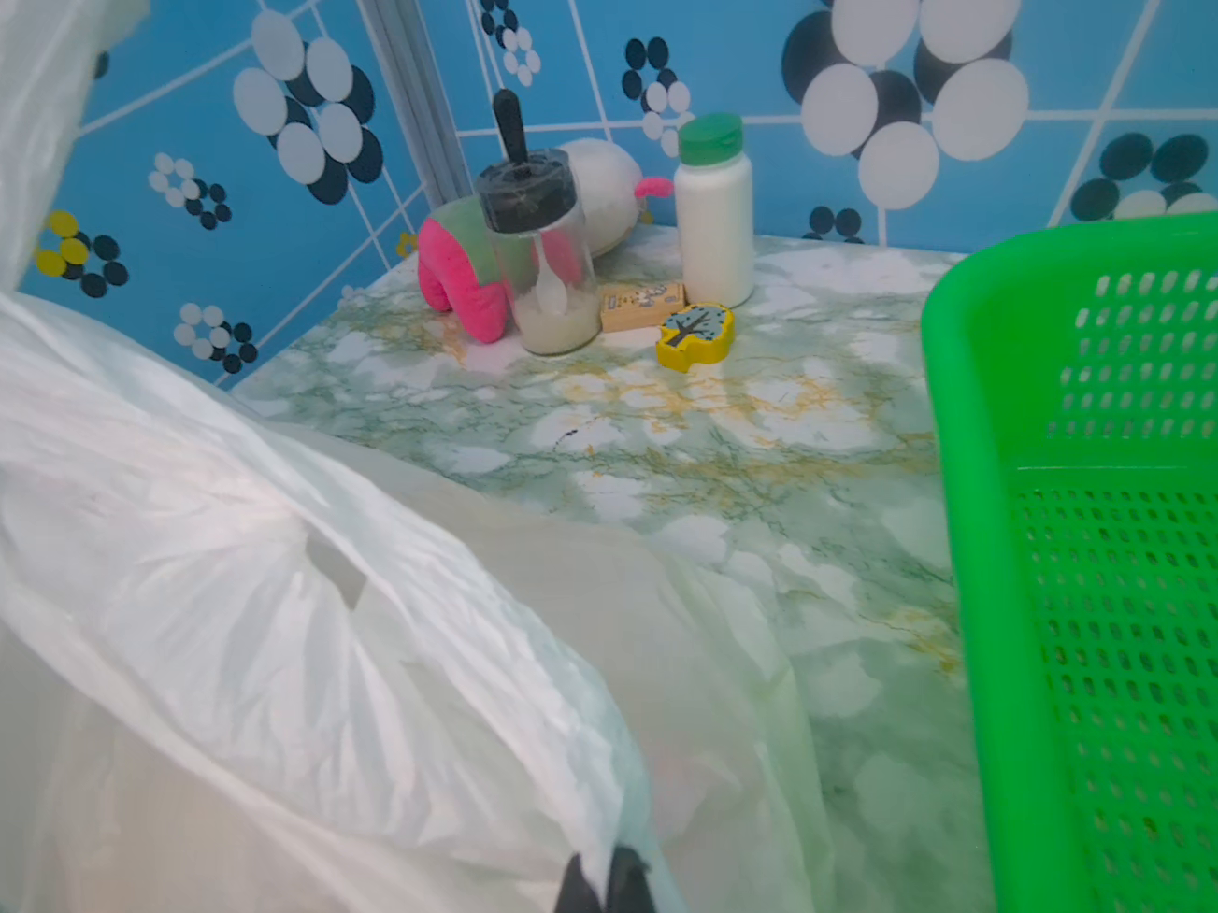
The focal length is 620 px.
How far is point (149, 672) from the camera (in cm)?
10.4
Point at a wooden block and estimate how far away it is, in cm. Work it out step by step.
Location: (634, 307)
Edge pixels: (601, 309), (686, 303)
Apparent size = √((686 - 601)² + (309 - 303)²) = 85 px
True size ≈ 6.0 cm
Depth = focal length × true size / apparent size = 620 × 6.0 / 85 = 43.8 cm
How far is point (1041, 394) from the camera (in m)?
0.279
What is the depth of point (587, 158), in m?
0.483
